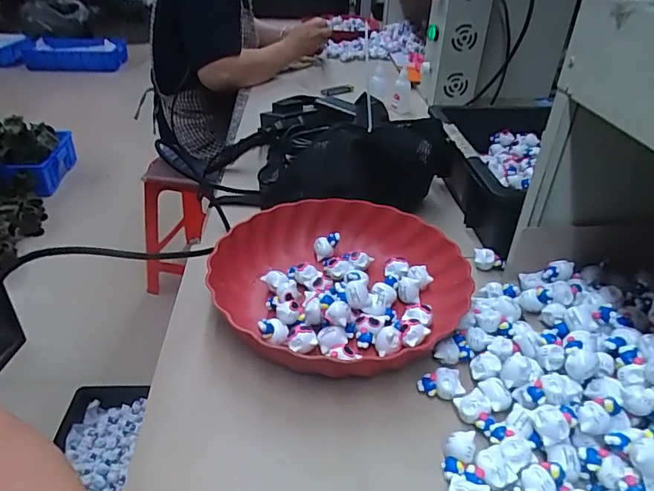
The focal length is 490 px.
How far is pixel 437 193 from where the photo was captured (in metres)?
0.74

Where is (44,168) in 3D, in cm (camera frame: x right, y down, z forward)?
(-136.9, -37.2, 236.6)

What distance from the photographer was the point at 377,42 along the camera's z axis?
1.64 meters

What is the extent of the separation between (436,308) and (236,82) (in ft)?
2.86

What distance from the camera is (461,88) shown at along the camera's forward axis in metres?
1.08

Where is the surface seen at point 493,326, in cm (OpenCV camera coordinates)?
(15.1, 7.4, 44.3)

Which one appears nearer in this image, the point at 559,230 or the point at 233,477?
the point at 233,477

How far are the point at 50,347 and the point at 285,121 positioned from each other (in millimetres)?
1378

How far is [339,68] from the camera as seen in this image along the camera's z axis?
154.9 centimetres

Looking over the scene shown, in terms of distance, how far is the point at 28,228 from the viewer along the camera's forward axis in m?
2.04

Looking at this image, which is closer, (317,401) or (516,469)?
(516,469)

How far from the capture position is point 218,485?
0.33 m

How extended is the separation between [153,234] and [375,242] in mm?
1312

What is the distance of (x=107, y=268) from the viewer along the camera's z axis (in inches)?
68.49

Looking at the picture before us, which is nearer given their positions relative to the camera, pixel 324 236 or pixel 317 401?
pixel 317 401

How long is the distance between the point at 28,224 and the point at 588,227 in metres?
2.19

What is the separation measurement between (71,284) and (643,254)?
5.729 ft

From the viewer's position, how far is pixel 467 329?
1.465ft

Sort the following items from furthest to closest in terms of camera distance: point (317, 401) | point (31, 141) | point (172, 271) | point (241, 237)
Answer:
point (31, 141)
point (172, 271)
point (241, 237)
point (317, 401)

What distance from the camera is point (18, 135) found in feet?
7.97

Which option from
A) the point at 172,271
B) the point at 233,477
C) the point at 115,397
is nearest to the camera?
the point at 233,477

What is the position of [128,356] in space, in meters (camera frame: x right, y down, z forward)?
(-0.700, 0.392, 1.726)

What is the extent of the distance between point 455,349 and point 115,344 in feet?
5.18
